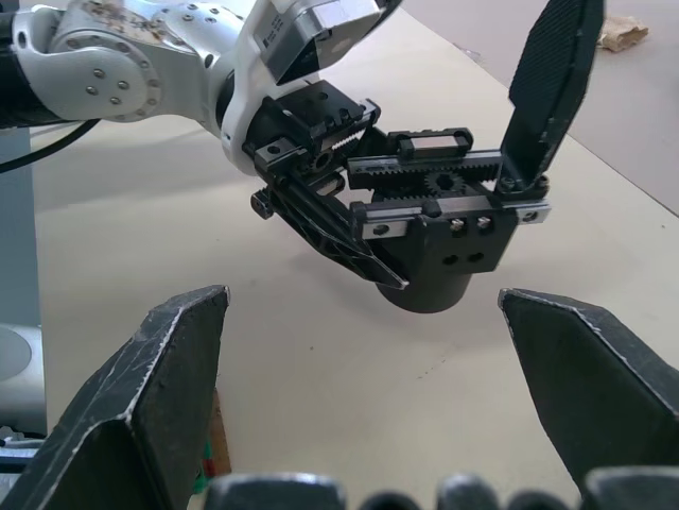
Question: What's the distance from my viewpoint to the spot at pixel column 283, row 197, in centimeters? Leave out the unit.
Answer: 18.1

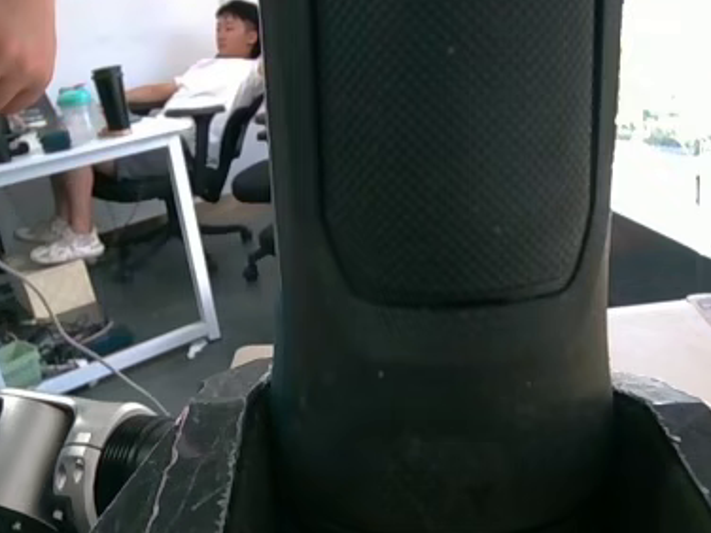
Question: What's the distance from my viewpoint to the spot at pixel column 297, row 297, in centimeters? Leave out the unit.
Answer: 7.0

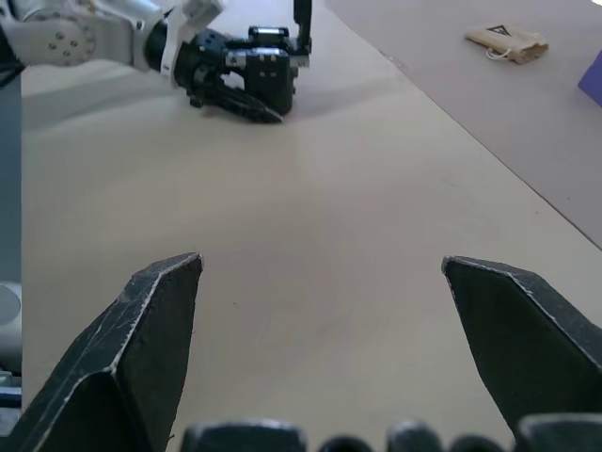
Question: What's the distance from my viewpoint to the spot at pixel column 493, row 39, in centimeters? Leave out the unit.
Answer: 45.3

